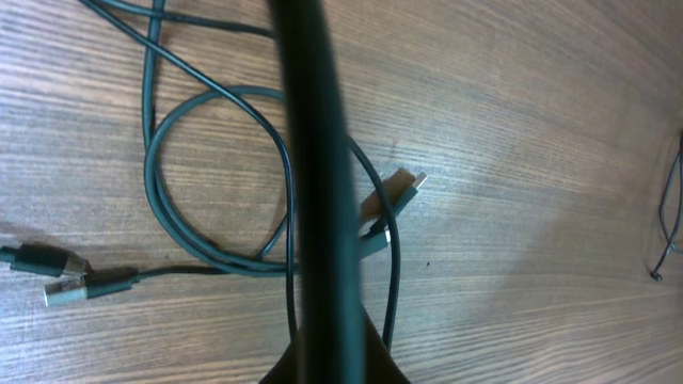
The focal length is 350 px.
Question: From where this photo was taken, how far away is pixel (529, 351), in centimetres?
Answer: 34.1 centimetres

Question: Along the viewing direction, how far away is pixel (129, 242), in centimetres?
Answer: 15.6 centimetres

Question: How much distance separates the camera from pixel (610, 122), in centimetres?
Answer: 33.4 centimetres

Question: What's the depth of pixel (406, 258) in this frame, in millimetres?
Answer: 238 millimetres

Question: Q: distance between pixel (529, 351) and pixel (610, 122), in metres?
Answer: 0.239 metres

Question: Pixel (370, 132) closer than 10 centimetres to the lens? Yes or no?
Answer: no

